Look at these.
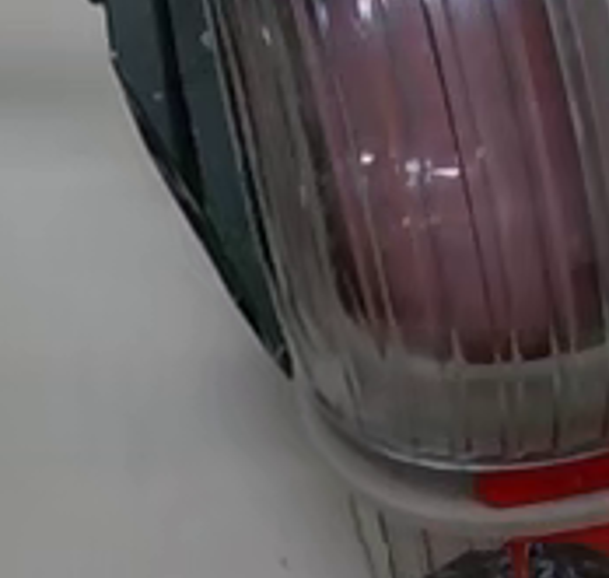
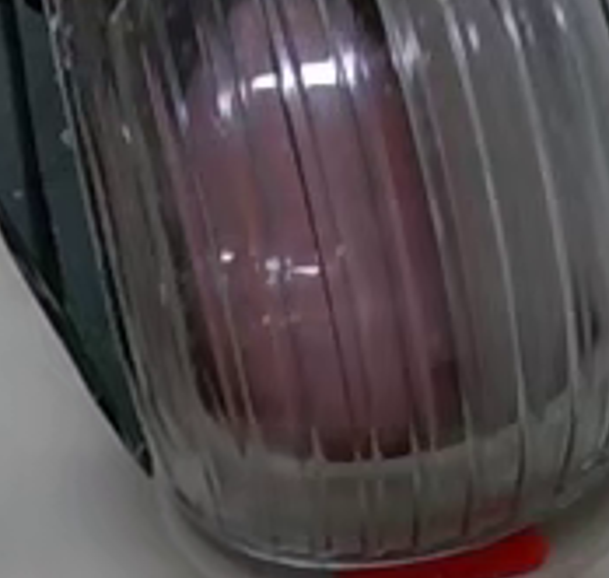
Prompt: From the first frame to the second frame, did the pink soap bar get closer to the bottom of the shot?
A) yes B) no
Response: A)

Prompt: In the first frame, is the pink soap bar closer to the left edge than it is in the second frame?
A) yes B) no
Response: B)

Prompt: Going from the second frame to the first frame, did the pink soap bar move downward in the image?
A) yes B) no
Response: B)

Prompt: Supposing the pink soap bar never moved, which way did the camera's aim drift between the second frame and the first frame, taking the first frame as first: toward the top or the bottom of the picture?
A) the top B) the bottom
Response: A)

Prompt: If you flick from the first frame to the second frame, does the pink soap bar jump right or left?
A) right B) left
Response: B)

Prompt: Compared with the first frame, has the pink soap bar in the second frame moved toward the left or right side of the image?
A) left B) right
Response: A)

